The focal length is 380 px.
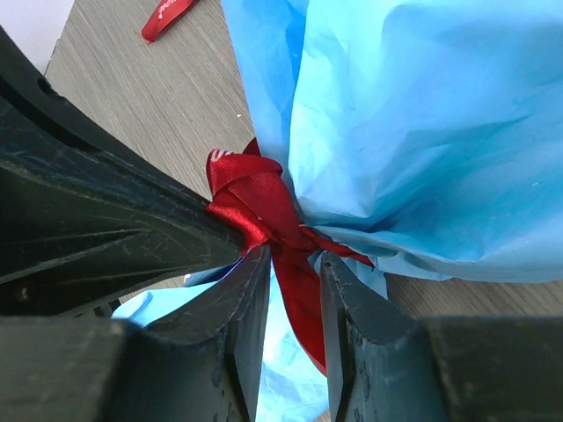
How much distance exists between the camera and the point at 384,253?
5.64 inches

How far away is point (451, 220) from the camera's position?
0.123 meters

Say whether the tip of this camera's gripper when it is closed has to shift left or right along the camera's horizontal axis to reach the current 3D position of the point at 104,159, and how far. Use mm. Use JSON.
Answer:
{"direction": "left", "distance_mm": 60}

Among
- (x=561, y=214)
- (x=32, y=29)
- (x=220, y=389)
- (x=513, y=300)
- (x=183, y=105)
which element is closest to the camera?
(x=220, y=389)

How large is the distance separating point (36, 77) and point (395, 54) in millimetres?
105

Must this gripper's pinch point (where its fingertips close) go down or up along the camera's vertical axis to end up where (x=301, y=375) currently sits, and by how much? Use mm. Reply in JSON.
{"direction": "down", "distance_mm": 58}

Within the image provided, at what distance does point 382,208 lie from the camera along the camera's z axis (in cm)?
13.5

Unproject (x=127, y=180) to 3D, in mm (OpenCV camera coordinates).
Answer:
(-48, -10, 122)

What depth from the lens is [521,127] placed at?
106 millimetres

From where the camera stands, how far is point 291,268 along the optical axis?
148mm

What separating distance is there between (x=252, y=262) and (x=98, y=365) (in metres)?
0.089

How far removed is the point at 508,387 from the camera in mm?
30

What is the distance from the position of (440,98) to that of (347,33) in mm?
33

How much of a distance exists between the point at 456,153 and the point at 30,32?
0.481 meters

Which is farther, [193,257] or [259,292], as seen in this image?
[193,257]

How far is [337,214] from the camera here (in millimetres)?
139

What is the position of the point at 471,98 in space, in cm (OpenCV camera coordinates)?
(5.3, -3.1, 10.2)

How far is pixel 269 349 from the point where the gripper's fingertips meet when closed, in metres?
0.051

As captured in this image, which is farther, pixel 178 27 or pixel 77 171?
pixel 178 27

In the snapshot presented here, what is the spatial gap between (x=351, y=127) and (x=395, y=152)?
1.6 centimetres

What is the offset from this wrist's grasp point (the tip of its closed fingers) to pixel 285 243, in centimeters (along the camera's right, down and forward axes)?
(-0.3, -0.5, -0.5)

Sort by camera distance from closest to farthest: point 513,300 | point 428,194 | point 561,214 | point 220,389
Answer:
point 220,389
point 561,214
point 428,194
point 513,300

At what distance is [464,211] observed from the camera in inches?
4.69

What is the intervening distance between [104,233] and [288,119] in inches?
2.96

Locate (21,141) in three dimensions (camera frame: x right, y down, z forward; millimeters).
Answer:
(-65, -17, 98)

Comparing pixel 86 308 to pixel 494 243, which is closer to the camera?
pixel 494 243

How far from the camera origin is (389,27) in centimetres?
9.7
